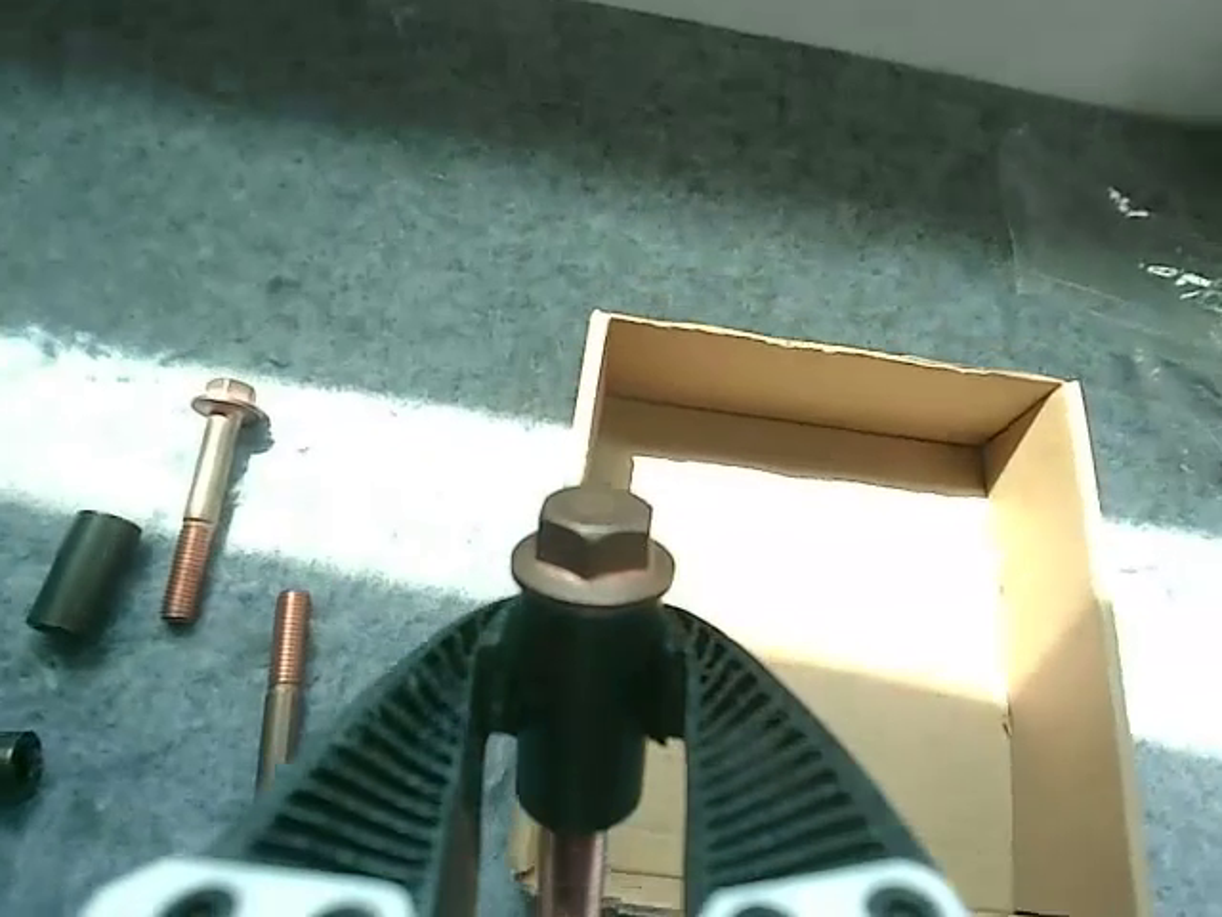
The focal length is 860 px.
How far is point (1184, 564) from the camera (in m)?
0.30
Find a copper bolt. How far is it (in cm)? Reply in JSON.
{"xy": [226, 402], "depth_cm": 26.0}
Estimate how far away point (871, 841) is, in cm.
8.2
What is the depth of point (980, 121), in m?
0.38
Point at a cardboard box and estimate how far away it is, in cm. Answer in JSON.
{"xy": [881, 516], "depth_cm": 28.7}
